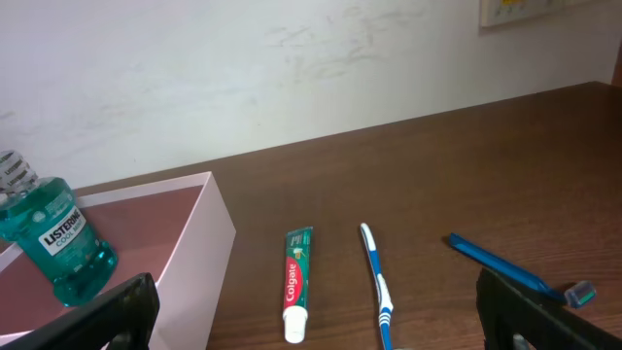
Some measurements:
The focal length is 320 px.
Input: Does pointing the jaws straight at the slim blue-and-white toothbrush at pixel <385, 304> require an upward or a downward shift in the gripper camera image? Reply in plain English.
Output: The gripper should go down.
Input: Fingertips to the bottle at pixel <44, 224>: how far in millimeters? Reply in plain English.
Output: 339 millimeters away.
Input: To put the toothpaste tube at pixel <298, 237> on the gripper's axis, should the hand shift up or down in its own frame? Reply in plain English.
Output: Move the gripper down.
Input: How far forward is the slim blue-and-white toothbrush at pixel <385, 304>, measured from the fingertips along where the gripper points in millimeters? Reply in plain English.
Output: Approximately 121 millimeters.
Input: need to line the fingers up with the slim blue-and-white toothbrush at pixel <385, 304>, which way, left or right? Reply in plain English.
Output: Right, I think.
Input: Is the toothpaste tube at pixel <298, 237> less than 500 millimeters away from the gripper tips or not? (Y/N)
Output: Y
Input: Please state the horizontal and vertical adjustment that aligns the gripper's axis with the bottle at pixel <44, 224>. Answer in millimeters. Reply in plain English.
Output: It's 263 millimeters to the left and 103 millimeters down in the gripper's frame.
